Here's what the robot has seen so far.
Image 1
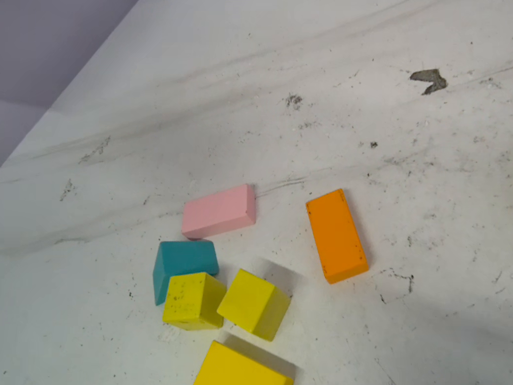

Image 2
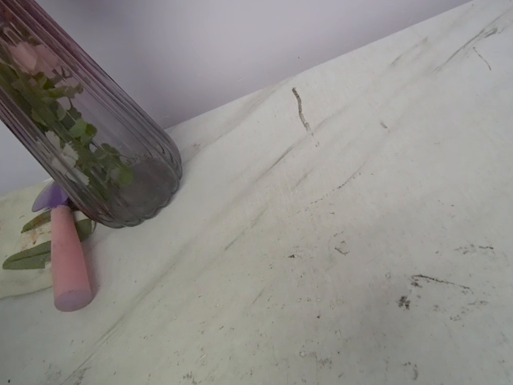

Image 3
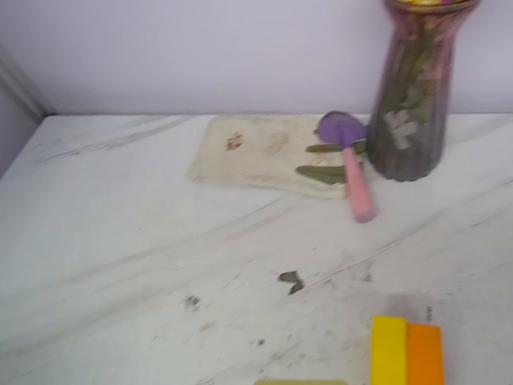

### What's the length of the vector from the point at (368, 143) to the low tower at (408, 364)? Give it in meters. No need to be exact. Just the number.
0.26

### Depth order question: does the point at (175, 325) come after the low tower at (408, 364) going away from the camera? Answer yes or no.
yes

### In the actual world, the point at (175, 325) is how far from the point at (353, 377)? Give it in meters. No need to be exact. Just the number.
0.21

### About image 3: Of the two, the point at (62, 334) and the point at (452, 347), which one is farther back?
point at (62, 334)

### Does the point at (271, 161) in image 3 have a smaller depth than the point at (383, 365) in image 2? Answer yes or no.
no

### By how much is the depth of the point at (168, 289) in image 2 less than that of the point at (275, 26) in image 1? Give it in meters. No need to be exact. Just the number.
0.13

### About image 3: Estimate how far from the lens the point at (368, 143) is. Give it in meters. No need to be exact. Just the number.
0.43

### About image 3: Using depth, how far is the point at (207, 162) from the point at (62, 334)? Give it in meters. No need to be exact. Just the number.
0.27

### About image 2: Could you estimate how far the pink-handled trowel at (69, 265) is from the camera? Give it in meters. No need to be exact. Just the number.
0.30

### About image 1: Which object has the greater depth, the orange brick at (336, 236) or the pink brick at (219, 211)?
pink brick

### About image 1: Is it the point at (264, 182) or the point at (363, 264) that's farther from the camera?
point at (264, 182)

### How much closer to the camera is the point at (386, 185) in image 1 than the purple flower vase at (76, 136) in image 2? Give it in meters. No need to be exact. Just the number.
0.04

